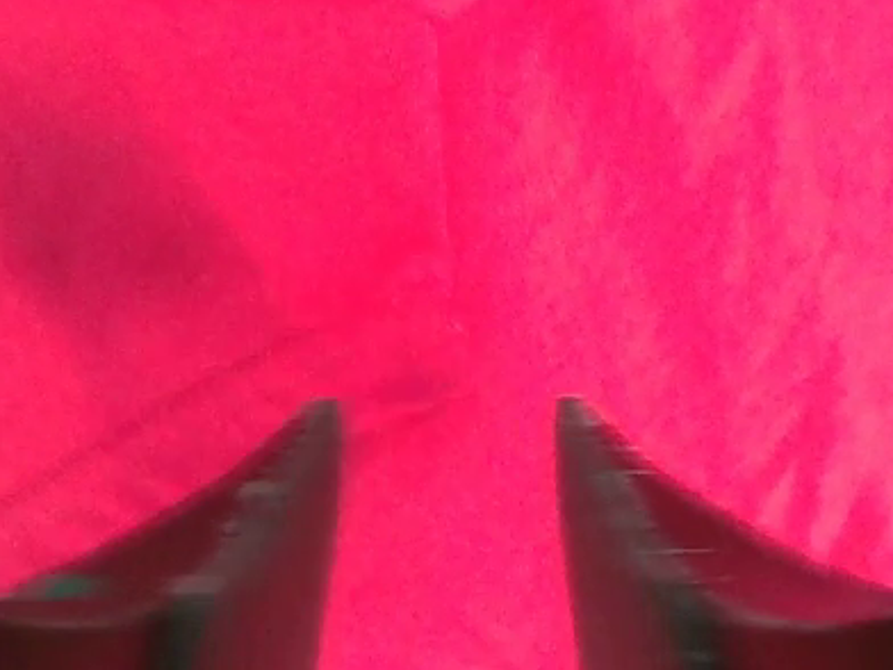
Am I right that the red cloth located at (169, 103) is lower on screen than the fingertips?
No

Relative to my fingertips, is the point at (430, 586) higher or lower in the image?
Lower

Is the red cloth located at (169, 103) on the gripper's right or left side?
Left

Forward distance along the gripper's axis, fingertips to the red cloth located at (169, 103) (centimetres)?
5.2 cm

